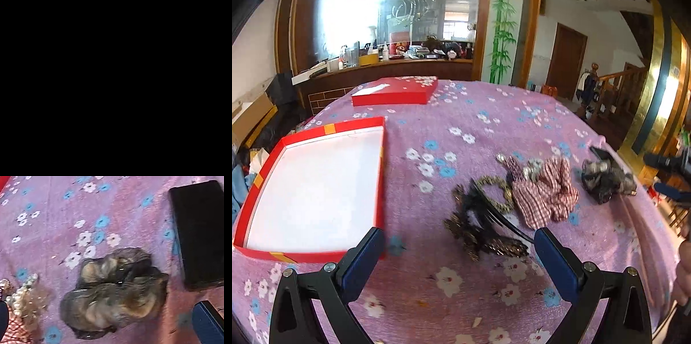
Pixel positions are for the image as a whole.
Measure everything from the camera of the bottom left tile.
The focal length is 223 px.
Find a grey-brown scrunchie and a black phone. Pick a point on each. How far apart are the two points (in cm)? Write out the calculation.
Grey-brown scrunchie: pixel (113, 295), depth ~ 16.0 cm
Black phone: pixel (210, 234), depth ~ 22.4 cm
Difference across the image ~ 12.2 cm
Depth difference = 22.4 - 16.0 = 6.4 cm
Straight-line distance = sqrt(difference across the image**2 + depth difference**2) = sqrt(12.2**2 + 6.4**2) = 13.8 cm
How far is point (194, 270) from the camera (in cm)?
20.4
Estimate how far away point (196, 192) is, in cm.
27.9
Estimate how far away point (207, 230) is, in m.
0.230
